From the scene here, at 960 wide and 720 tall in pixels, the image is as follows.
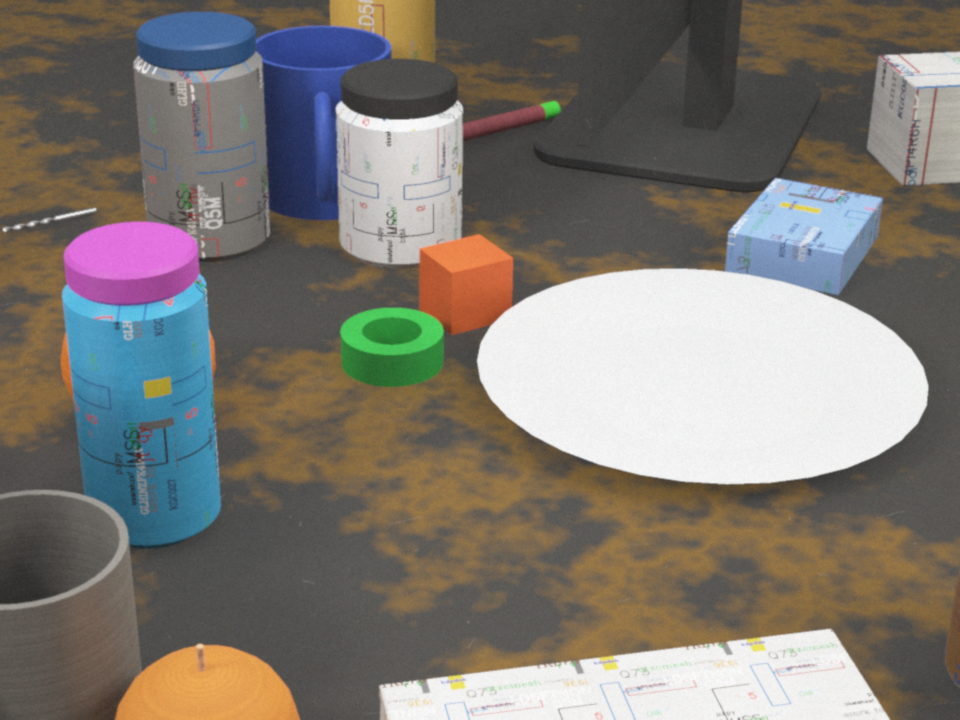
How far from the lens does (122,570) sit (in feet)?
2.022

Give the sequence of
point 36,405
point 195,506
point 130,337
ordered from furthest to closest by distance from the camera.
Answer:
point 36,405 → point 195,506 → point 130,337

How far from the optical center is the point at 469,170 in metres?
1.170

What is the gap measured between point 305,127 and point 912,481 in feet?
1.447

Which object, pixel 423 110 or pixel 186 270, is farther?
pixel 423 110

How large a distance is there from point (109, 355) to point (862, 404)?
1.250 feet

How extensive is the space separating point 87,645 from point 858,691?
0.276 m

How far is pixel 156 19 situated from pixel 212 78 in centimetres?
6.5

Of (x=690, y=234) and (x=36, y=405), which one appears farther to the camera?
(x=690, y=234)

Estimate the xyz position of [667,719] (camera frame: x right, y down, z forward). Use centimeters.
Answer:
(6.6, 12.7, 60.9)

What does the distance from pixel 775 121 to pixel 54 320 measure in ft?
1.778

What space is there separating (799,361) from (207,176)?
355 millimetres

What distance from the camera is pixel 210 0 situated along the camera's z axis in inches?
59.30

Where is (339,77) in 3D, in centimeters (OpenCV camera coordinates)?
(-8.5, -17.2, 105.1)

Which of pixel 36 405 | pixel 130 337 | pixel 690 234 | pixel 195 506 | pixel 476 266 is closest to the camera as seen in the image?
pixel 130 337

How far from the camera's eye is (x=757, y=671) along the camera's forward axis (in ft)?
2.079

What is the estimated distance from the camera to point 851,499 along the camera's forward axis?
815 mm

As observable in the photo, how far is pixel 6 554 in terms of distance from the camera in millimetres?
659

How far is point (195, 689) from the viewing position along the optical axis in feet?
1.944

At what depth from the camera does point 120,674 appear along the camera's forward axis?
62.8 centimetres

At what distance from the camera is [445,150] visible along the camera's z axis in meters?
1.002

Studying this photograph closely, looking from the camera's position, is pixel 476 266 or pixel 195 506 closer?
pixel 195 506

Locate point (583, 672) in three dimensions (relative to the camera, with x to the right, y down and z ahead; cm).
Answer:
(3.8, 11.4, 63.2)
